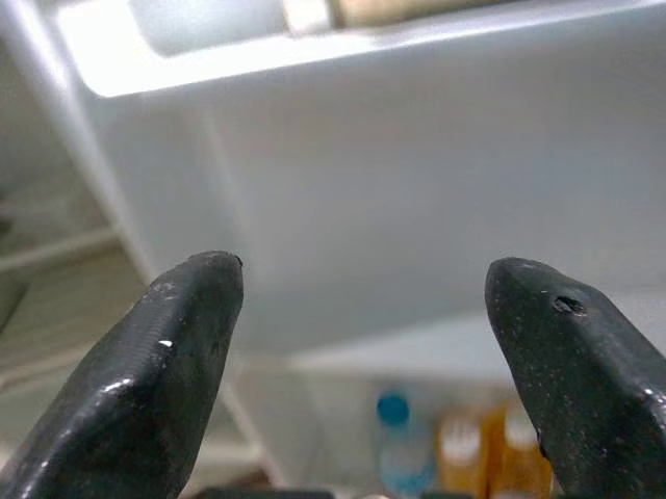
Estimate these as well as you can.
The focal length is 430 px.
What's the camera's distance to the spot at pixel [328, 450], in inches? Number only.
19.1
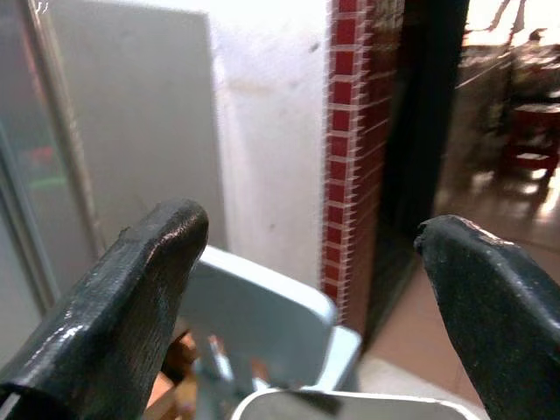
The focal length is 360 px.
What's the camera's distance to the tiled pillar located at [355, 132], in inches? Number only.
27.6
